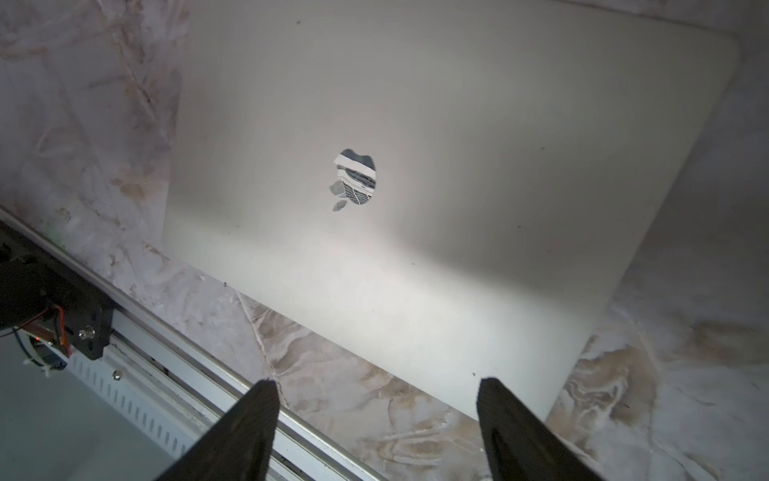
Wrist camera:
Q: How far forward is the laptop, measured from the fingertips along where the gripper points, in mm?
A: 106 mm.
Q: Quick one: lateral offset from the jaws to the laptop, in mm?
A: Right: 29 mm.
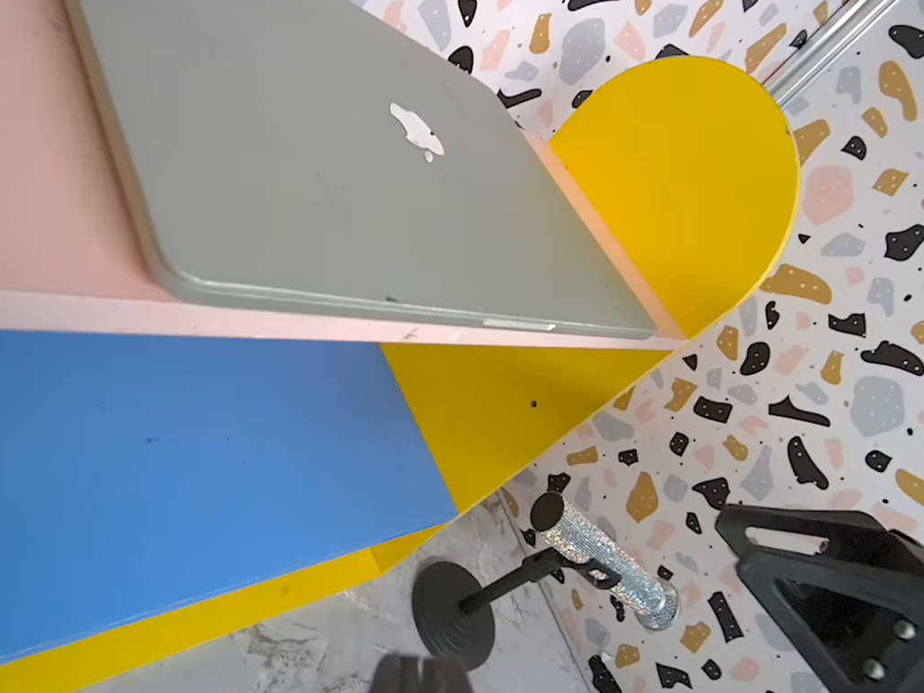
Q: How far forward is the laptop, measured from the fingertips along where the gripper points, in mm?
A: 155 mm.
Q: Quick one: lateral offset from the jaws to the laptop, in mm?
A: Left: 33 mm.
